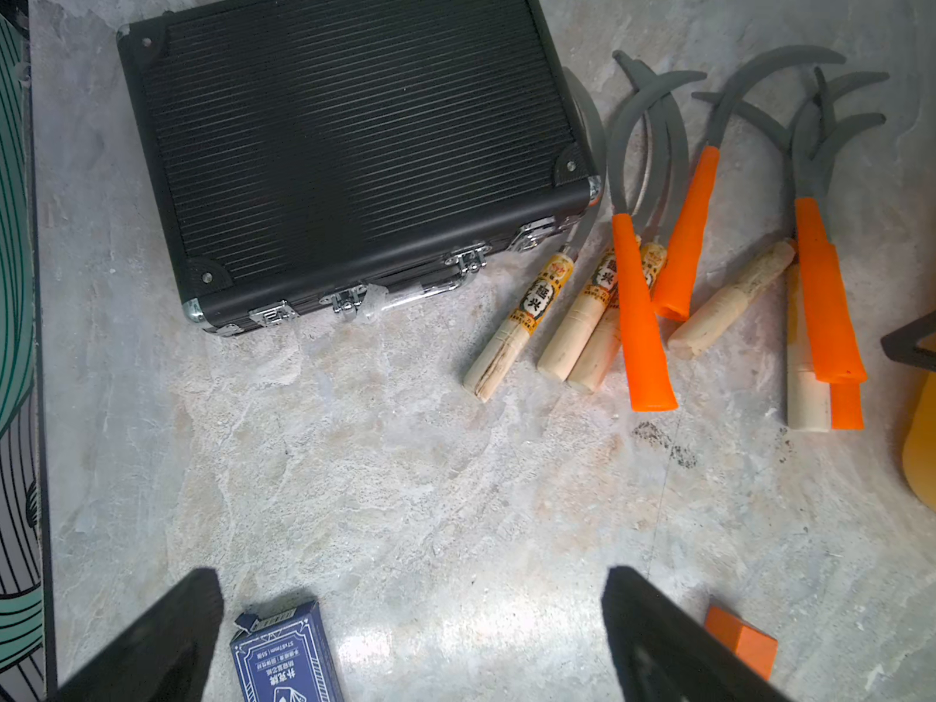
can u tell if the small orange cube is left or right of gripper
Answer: Going by the photo, right.
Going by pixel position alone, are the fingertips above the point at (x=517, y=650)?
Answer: Yes.
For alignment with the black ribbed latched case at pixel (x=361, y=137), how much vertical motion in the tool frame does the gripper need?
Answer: About 9.2 cm up.
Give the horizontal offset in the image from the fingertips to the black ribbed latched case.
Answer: From here, 3.4 cm to the left.
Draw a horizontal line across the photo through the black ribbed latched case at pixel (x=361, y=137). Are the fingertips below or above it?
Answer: The fingertips appear below the black ribbed latched case at pixel (x=361, y=137) in the photo.
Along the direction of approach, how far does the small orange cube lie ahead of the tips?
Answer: 10.0 cm along the approach axis.
